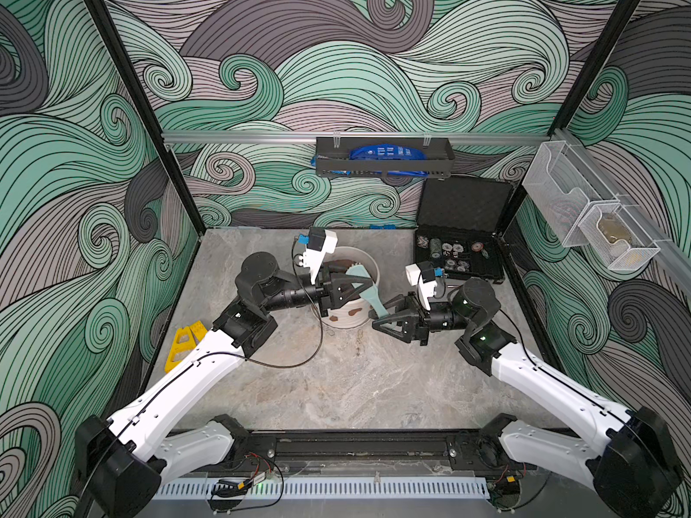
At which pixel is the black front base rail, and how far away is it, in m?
(264, 445), 0.760 m
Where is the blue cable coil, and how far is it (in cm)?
(376, 151), 94.3 cm
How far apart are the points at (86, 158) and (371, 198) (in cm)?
83.6
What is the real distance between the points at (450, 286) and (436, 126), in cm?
51.5
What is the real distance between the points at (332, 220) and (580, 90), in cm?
84.2
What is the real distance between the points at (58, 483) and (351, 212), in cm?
104.9
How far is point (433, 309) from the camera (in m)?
0.603
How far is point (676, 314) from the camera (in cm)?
63.0
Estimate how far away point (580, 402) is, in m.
0.451
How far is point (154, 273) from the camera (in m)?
0.969
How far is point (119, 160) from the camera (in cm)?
81.5
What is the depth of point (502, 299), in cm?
103.2
